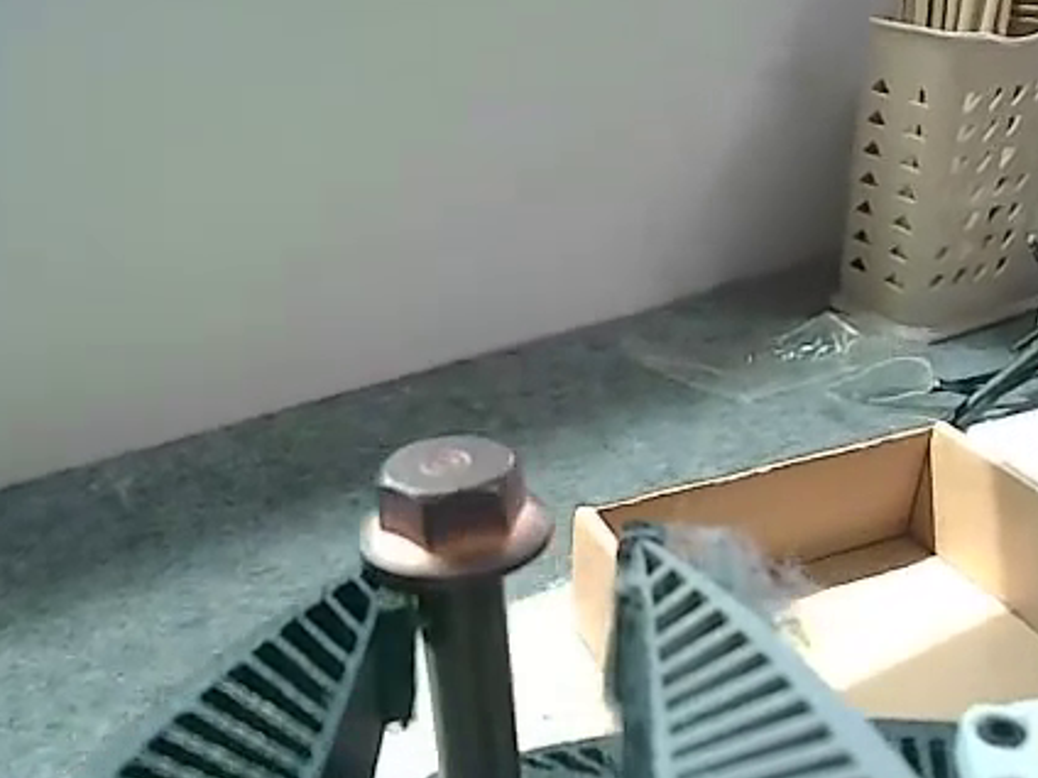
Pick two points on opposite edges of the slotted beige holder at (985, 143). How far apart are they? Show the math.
Actual size ≈ 15.2 cm
Opposite edges: (962, 331), (1011, 37)
Size in the image = √((1011 - 962)² + (331 - 37)²) = 298 px
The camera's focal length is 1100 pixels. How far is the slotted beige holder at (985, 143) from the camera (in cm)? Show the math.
Depth = focal length · actual size / size in the image = 1100 · 15.2 / 298 = 56.1 cm
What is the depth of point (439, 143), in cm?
51.9
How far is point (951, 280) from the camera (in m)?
0.580
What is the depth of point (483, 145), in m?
0.532
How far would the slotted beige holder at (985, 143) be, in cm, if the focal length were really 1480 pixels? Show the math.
Depth = focal length · actual size / size in the image = 1480 · 15.2 / 298 = 75.5 cm
